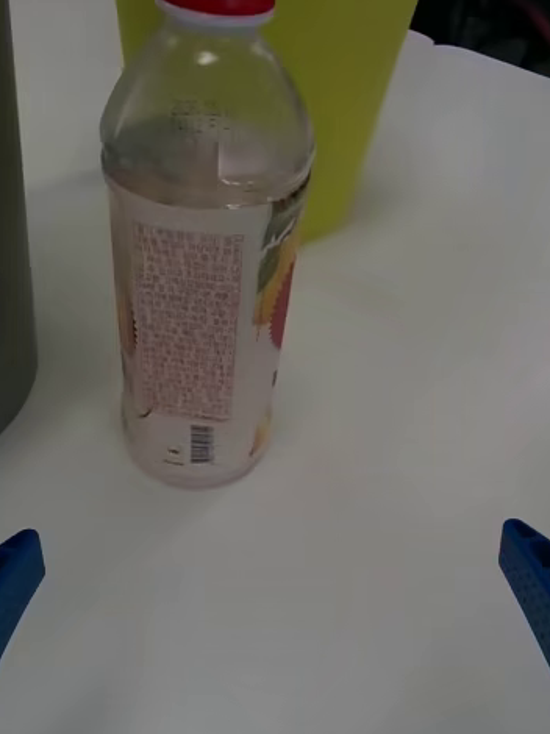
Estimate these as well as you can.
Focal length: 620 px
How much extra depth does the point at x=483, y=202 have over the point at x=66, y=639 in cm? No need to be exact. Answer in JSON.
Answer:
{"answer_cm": 26}
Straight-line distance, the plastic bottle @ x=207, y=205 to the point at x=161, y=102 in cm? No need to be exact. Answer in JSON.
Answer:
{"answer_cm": 3}
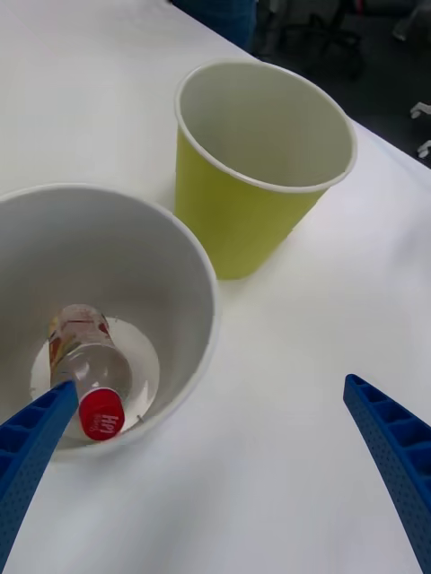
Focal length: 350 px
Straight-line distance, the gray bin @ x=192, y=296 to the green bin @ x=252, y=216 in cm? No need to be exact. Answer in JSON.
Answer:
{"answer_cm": 13}
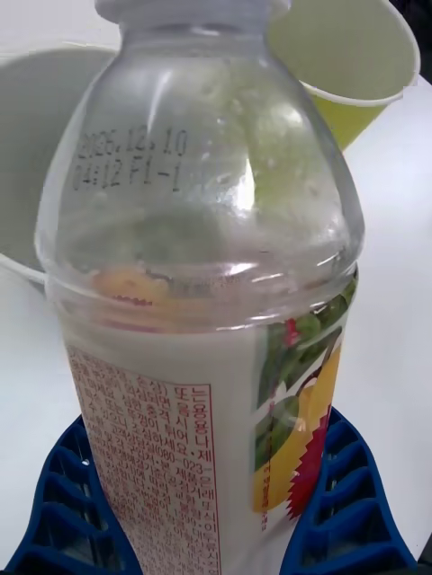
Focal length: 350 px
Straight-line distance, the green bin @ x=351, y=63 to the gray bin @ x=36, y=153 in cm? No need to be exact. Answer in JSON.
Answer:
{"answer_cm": 40}
